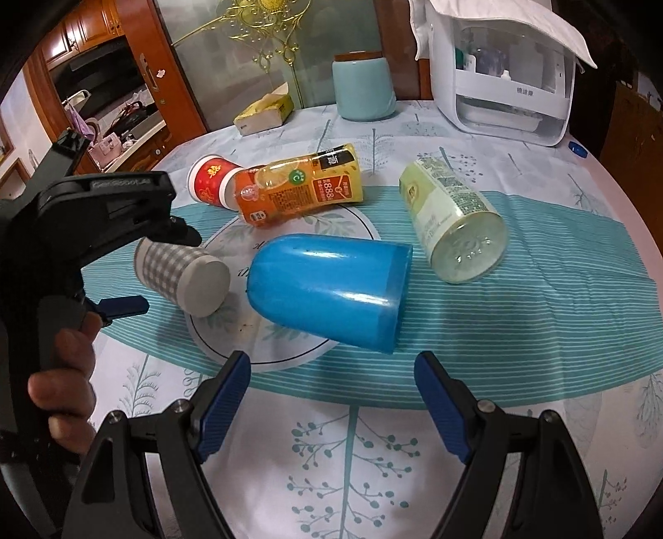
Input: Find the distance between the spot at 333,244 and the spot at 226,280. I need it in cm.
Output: 10.5 centimetres
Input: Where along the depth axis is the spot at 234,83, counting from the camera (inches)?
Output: 18.7 inches
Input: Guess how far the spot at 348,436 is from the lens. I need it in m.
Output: 0.143 metres
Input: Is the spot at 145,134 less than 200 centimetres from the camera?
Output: yes
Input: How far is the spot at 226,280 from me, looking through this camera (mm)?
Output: 203 millimetres
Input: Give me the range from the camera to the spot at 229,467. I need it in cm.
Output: 13.8 centimetres
